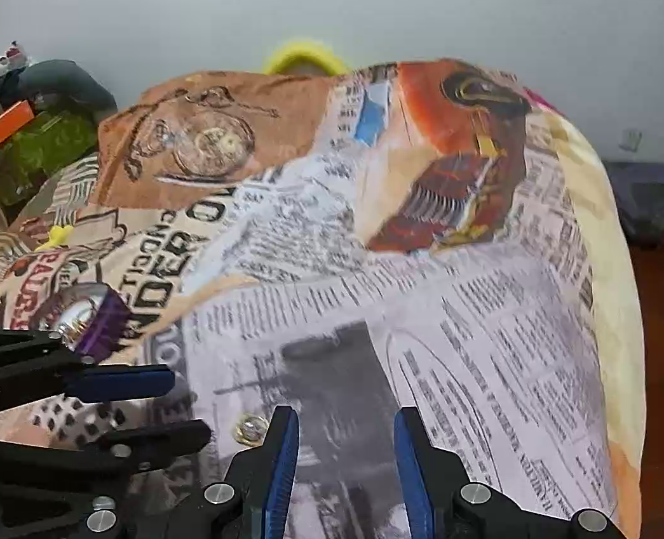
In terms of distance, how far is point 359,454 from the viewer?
18.1 cm

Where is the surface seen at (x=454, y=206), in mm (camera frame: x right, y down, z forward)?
(127, -69, 394)

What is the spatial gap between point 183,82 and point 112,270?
0.470 meters

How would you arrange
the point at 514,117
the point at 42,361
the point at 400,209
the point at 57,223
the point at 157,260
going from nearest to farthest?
the point at 42,361 < the point at 157,260 < the point at 400,209 < the point at 514,117 < the point at 57,223

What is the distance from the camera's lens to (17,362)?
0.145 meters

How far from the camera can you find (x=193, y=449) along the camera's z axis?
0.156 meters

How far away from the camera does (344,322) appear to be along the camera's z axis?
0.241m

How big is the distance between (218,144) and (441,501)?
0.603 meters

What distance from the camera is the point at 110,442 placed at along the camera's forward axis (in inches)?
4.95

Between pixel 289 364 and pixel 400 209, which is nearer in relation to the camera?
pixel 289 364

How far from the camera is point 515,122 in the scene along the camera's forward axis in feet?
1.559

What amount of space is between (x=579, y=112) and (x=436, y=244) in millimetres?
1268

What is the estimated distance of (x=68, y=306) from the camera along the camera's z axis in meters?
0.304

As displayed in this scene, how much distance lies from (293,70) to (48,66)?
1.035m

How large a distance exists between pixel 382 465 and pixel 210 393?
0.341 ft

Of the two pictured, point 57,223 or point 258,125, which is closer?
point 258,125

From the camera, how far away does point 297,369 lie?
22.1 centimetres

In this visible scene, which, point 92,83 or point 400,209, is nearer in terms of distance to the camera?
point 400,209

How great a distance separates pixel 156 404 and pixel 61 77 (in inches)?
65.52

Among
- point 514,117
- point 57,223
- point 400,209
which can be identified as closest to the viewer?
point 400,209

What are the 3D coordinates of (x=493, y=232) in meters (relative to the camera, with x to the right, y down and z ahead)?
(0.154, -0.039, 0.355)

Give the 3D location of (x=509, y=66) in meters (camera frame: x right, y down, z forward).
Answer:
(0.584, -0.710, 1.107)

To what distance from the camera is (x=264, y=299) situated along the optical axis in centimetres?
25.4
